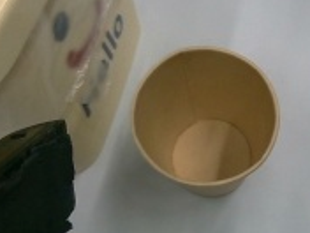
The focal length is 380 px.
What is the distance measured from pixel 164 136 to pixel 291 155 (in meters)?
0.088

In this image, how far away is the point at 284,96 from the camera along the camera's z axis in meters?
0.268

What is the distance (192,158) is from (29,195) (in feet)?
0.647

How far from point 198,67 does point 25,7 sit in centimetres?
9.3

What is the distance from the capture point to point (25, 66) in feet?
0.547

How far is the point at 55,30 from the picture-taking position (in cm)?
18.1

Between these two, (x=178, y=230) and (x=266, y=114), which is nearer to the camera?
(x=266, y=114)

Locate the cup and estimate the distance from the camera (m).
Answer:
[205,121], 0.269 m

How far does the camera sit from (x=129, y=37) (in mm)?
281

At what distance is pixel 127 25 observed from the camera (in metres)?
0.273

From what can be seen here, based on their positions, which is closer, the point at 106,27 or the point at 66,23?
the point at 66,23

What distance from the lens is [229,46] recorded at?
0.954ft

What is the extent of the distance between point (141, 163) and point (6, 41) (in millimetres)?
141

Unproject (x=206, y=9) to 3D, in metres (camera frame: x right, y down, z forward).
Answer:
(0.042, -0.086, 0.307)

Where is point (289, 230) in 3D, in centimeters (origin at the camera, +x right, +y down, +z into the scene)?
(8.6, 7.3, 23.3)

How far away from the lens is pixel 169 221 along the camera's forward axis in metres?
0.250

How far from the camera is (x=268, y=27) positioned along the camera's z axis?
0.955 ft

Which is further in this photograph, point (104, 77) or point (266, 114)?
point (104, 77)
